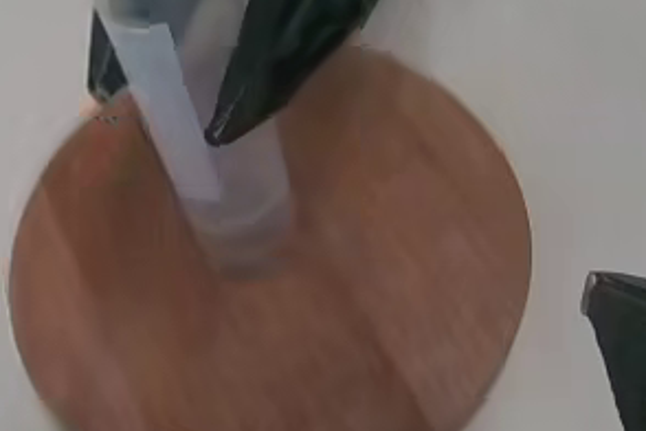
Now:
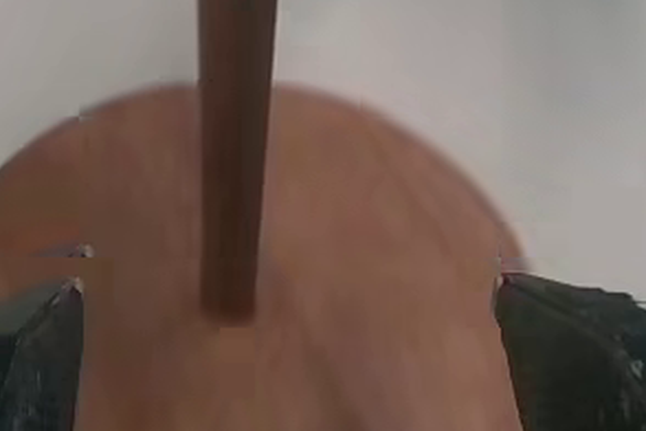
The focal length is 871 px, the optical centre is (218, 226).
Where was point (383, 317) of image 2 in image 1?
[391, 236]
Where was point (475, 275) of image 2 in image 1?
[464, 189]
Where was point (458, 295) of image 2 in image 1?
[457, 209]
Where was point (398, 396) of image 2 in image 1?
[405, 303]
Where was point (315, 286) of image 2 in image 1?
[331, 216]
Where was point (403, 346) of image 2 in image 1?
[409, 259]
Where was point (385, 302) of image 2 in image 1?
[393, 222]
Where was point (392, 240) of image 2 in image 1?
[398, 166]
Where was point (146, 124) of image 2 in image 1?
hidden
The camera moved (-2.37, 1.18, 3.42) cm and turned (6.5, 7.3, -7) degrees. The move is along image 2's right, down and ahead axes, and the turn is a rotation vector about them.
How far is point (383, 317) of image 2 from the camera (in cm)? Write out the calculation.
In image 1: (391, 236)
Lens distortion: small
With the camera's turn undone = (391, 236) rotated by (-6.5, -7.3, 7) degrees = (271, 348)
Shift in x = 271 - 383 = -112 px
Pixels from centre = 271 - 218 = 53 px
Depth = (focal length × move right - pixels from centre × move ahead) / shift = (871 × (-2.37) - 53 × 3.42) / (-112) = (-2064.27 - 181.26) / (-112) = -2245.53 / (-112) = 20.0 cm
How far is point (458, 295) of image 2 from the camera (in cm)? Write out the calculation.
In image 1: (457, 209)
Lens distortion: small
With the camera's turn undone = (457, 209) rotated by (-6.5, -7.3, 7) degrees = (337, 329)
Shift in x = 337 - 458 = -121 px
Pixels from centre = 337 - 218 = 119 px
Depth = (focal length × move right - pixels from centre × move ahead) / shift = (871 × (-2.37) - 119 × 3.42) / (-121) = (-2064.27 - 406.98) / (-121) = -2471.25 / (-121) = 20.4 cm
